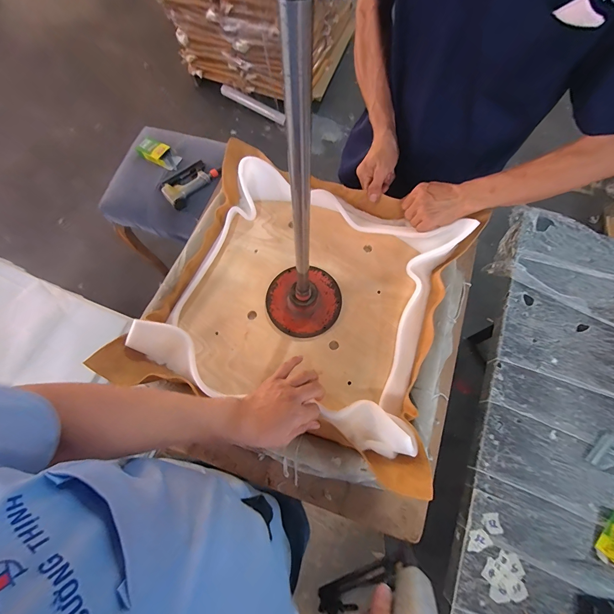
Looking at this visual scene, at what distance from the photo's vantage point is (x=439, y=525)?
4.755 feet

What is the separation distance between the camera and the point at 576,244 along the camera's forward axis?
3.417ft

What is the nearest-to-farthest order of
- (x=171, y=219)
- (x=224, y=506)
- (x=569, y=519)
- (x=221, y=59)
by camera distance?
1. (x=224, y=506)
2. (x=569, y=519)
3. (x=171, y=219)
4. (x=221, y=59)

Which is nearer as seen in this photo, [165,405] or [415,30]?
[165,405]

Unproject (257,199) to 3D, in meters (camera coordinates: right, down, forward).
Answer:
(-0.111, -0.241, 0.703)

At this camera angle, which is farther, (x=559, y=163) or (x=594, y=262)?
(x=594, y=262)

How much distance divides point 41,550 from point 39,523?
0.016 metres

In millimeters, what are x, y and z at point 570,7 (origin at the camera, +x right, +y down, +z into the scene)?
(306, -348, 365)

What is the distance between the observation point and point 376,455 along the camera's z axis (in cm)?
50.2

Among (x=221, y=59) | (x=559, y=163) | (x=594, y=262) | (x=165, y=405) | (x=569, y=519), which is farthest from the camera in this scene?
(x=221, y=59)

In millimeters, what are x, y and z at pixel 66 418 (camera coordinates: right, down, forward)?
(-253, 117, 330)

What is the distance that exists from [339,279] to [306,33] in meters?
0.474

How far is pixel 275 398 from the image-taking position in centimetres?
46.4

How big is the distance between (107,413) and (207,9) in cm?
228.7

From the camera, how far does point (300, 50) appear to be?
18.6 centimetres

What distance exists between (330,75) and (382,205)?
2.188 meters

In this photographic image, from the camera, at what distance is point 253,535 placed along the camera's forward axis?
1.136 feet

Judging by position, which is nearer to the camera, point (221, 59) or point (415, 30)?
point (415, 30)

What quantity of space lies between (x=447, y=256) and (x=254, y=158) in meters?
0.432

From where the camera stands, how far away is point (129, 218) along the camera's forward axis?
1243 millimetres

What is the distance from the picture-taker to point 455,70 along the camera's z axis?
1.558 feet

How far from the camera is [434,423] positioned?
1.942ft

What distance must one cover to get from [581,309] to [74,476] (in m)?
1.265
